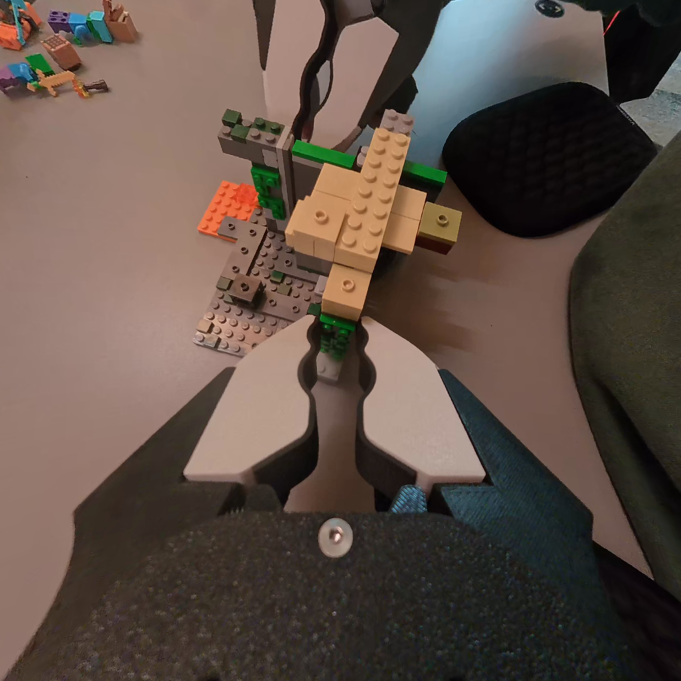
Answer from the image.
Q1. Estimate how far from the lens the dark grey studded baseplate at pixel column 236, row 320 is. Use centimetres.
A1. Close to 19.4 cm.

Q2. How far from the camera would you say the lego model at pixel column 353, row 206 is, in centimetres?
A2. Somewhere near 11.1 cm.

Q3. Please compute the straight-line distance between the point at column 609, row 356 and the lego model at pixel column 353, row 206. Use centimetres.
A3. It's about 18.8 cm.

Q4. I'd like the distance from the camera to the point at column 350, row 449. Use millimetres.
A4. 176 mm or so.

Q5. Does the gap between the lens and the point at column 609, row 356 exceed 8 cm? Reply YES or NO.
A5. YES

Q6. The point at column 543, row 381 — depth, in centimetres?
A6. About 19.9 cm.

